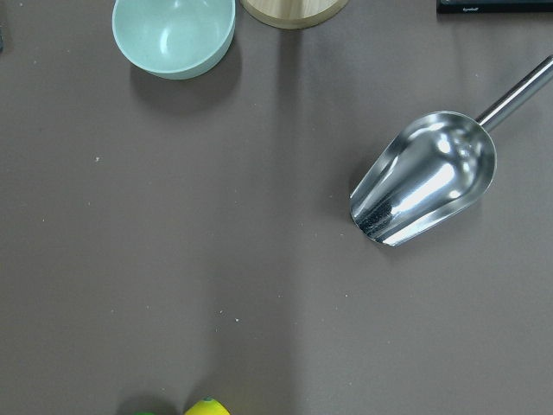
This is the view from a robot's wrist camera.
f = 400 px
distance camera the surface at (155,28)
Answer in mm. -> The camera is 466 mm from the surface at (155,28).
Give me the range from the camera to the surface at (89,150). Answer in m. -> Close to 0.473 m.
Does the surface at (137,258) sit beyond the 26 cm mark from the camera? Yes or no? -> Yes.
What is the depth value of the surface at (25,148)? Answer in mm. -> Close to 484 mm.
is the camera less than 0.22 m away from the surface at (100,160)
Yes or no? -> No.
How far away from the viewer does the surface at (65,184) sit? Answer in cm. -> The depth is 47.1 cm.
